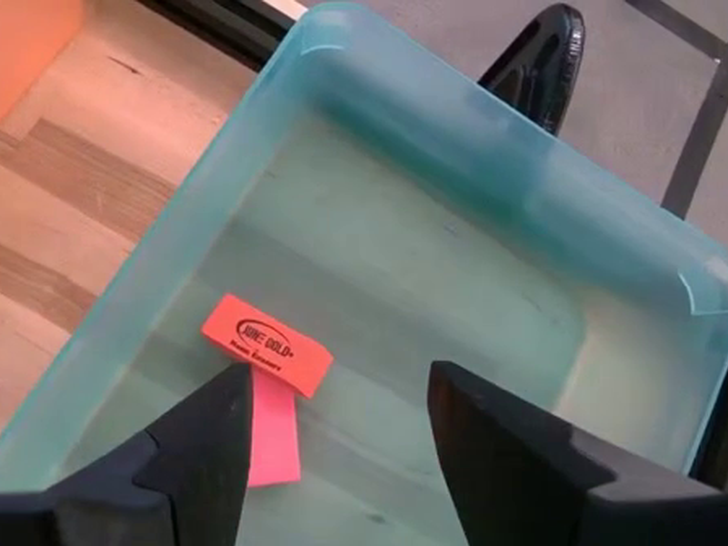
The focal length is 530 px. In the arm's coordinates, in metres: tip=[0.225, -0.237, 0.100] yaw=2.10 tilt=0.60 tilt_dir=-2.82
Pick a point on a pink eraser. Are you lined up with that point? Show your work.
Pink eraser: at (275, 442)
Where the gripper would land if lowered straight down: (287, 398)
Offset right in the image ~ -0.004 m
Offset up in the image ~ -0.017 m
Image right, in the arm's axes = (cos(yaw), sin(yaw)) = (cos(2.10), sin(2.10)) = (-0.505, 0.863)
Image up, in the arm's axes = (-sin(yaw), cos(yaw)) = (-0.863, -0.505)
Move = offset right * image right + offset up * image up = -0.004 * (-0.505, 0.863) + (-0.017) * (-0.863, -0.505) = (0.017, 0.005) m
Goal = tip + move = (0.225, -0.237) + (0.017, 0.005) = (0.242, -0.232) m
Distance to move = sqrt(0.017**2 + 0.005**2) = 0.018 m
Lined up (within 0.02 m)? 0.018 < 0.02, so yes
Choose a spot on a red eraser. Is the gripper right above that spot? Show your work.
Red eraser: at (267, 345)
Where the gripper would land if lowered straight down: (287, 398)
Offset right in the image ~ -0.009 m
Offset up in the image ~ 0.020 m
Image right, in the arm's axes = (cos(yaw), sin(yaw)) = (cos(2.10), sin(2.10)) = (-0.505, 0.863)
Image up, in the arm's axes = (-sin(yaw), cos(yaw)) = (-0.863, -0.505)
Move = offset right * image right + offset up * image up = -0.009 * (-0.505, 0.863) + 0.020 * (-0.863, -0.505) = (-0.013, -0.018) m
Goal = tip + move = (0.225, -0.237) + (-0.013, -0.018) = (0.212, -0.255) m
Distance to move = sqrt((-0.013)**2 + (-0.018)**2) = 0.022 m
Lined up (within 0.02 m)? 0.022 >= 0.02, so no
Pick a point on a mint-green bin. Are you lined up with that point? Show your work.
Mint-green bin: at (467, 309)
Where the gripper would land if lowered straight down: (287, 398)
Offset right in the image ~ 0.082 m
Offset up in the image ~ 0.040 m
Image right, in the arm's axes = (cos(yaw), sin(yaw)) = (cos(2.10), sin(2.10)) = (-0.505, 0.863)
Image up, in the arm's axes = (-sin(yaw), cos(yaw)) = (-0.863, -0.505)
Move = offset right * image right + offset up * image up = 0.082 * (-0.505, 0.863) + 0.040 * (-0.863, -0.505) = (-0.076, 0.051) m
Goal = tip + move = (0.225, -0.237) + (-0.076, 0.051) = (0.149, -0.186) m
Distance to move = sqrt((-0.076)**2 + 0.051**2) = 0.092 m
Lined up (within 0.02 m)? 0.092 >= 0.02, so no
